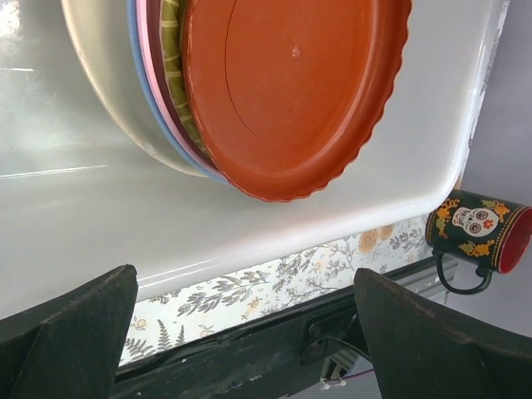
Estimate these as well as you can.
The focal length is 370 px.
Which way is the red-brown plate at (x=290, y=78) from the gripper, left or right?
right
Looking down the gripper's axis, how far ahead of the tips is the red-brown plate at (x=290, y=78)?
roughly 0.131 meters
